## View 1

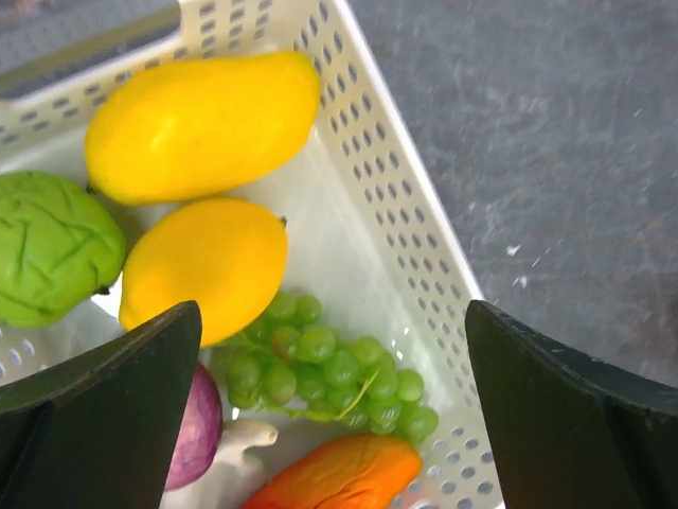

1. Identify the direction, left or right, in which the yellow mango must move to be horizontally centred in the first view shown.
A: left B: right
B
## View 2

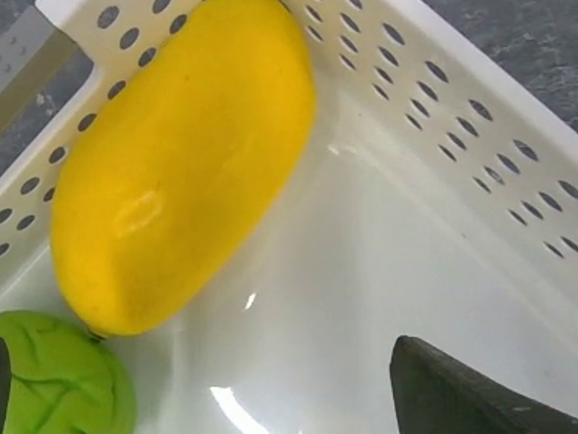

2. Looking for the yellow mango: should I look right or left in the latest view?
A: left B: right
A
